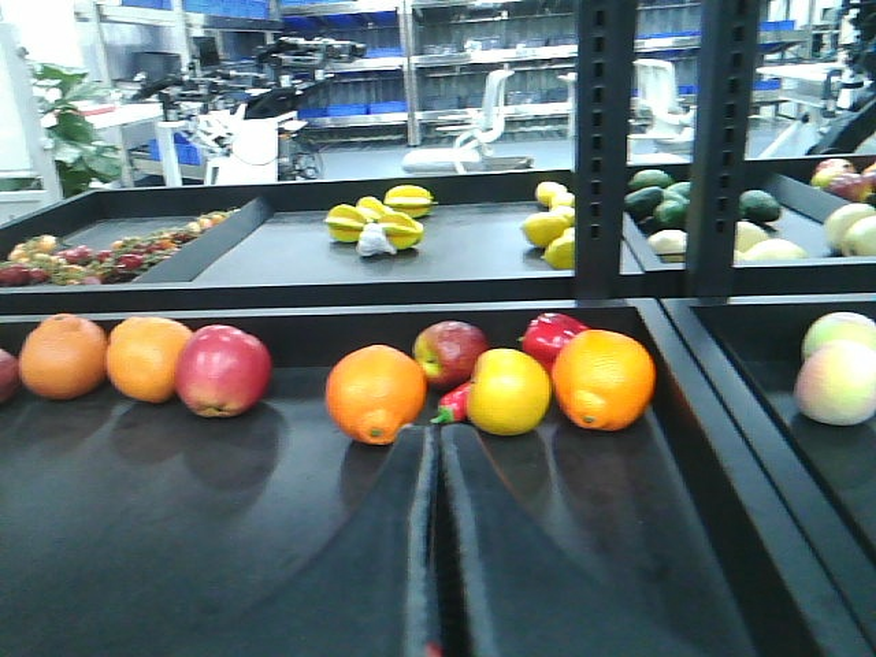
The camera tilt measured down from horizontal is 24 deg.
